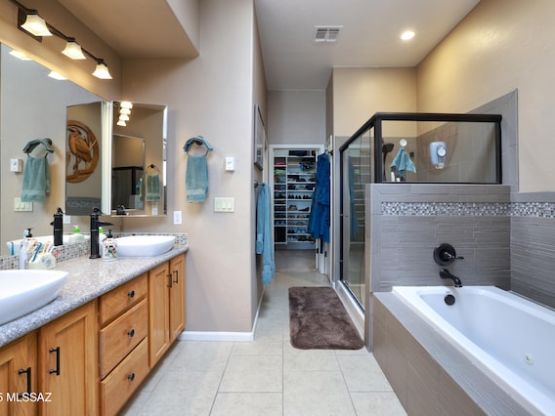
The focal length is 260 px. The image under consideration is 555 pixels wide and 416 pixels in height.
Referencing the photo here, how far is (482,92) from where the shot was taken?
2.24 m

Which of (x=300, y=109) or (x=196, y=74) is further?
(x=300, y=109)

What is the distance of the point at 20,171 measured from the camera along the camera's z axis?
1362 millimetres

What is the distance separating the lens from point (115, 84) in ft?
7.15

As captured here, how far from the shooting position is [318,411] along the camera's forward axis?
1.44 metres

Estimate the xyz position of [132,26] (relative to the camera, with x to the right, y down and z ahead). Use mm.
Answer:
(-1033, -1292, 1845)

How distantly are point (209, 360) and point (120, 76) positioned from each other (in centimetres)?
244

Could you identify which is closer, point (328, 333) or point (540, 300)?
point (540, 300)

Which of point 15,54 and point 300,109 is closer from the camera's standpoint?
point 15,54

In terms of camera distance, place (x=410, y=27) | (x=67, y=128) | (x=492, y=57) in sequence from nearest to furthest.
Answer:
(x=67, y=128) < (x=492, y=57) < (x=410, y=27)

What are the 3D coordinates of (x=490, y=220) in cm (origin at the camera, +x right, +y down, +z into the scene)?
(167, 10, 200)

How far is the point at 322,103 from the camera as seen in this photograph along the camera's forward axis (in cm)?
423

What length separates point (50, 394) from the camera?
0.93m

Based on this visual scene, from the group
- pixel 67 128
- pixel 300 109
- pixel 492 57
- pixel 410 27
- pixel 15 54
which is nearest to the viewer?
pixel 15 54

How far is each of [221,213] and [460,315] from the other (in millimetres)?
1979

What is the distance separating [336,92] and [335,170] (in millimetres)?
1021

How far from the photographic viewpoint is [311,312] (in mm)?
2730

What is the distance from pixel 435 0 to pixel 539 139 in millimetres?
1534

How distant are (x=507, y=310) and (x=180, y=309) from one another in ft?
7.68

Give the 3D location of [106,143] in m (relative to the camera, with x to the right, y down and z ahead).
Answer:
(-1.33, -0.51, 2.03)

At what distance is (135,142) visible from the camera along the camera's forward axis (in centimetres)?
215

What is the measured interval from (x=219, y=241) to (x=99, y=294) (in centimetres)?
107

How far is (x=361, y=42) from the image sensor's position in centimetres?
287
